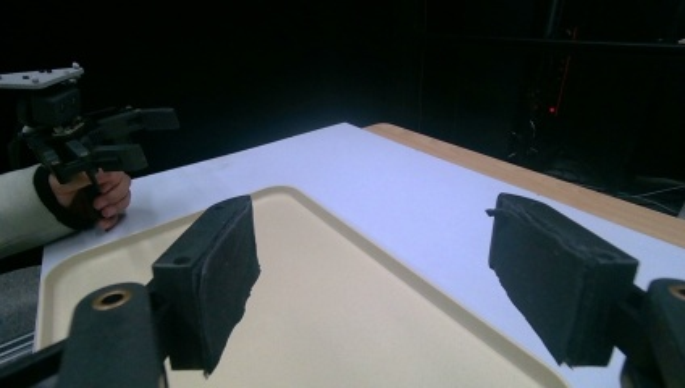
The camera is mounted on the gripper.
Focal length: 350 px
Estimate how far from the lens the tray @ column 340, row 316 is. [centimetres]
27.7 centimetres
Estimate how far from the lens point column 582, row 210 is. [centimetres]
42.2 centimetres
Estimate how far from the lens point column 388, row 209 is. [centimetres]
41.8 centimetres
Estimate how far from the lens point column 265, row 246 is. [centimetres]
36.3 centimetres
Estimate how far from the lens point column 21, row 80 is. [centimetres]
33.6 centimetres
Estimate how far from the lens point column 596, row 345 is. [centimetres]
6.8 centimetres
